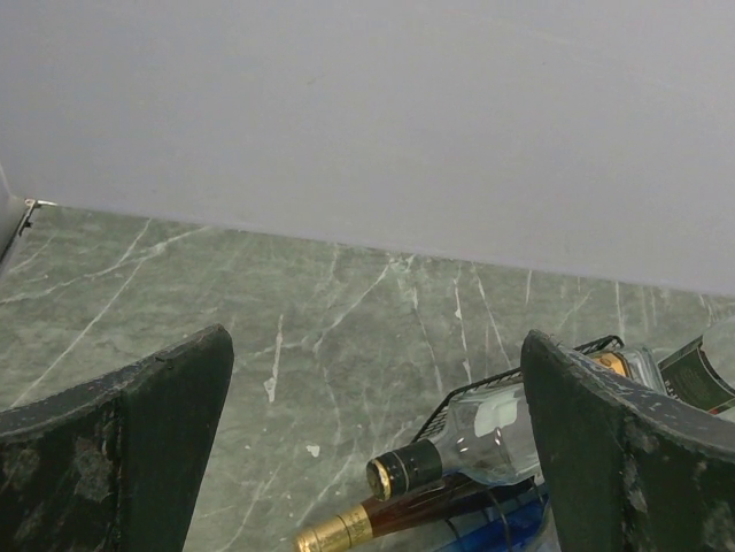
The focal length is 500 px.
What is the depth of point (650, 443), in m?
0.074
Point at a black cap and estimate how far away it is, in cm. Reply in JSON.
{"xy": [401, 470], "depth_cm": 33.0}
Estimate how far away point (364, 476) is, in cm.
48.3
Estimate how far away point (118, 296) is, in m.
0.523
